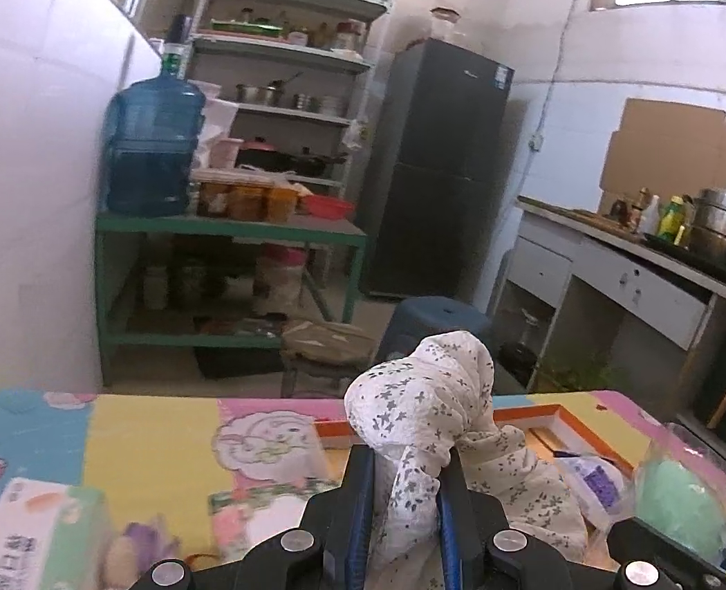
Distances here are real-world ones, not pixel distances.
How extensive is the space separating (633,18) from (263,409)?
240.3cm

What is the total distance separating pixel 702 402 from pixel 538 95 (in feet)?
6.543

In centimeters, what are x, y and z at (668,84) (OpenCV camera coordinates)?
(130.7, -100.1, 137.3)

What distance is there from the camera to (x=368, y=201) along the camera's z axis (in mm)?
2497

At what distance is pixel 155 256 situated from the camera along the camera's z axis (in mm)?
1848

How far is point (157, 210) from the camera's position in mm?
1142

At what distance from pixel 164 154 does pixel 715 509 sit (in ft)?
4.320

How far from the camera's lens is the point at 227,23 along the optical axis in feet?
5.997

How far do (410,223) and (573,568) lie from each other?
2330 millimetres

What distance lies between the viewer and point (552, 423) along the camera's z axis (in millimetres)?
456

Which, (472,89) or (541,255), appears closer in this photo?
(541,255)

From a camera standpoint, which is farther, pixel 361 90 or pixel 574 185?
pixel 361 90

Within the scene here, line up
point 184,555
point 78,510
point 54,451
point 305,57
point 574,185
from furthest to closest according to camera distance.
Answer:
point 305,57 > point 574,185 > point 54,451 > point 184,555 > point 78,510

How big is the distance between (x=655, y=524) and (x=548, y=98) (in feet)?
8.300

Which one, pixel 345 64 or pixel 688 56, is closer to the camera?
pixel 688 56

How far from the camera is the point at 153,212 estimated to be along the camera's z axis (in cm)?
113.9

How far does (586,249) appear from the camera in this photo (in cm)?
120.2

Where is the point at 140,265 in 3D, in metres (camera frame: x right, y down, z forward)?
(-1.033, -0.162, 1.795)

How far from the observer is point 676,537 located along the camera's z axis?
10.8cm

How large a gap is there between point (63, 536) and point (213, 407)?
242 mm

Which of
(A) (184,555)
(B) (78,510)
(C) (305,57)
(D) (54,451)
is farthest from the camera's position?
(C) (305,57)

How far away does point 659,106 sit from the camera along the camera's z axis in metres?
1.418

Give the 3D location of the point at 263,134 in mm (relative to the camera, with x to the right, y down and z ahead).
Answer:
(-580, -921, 2283)
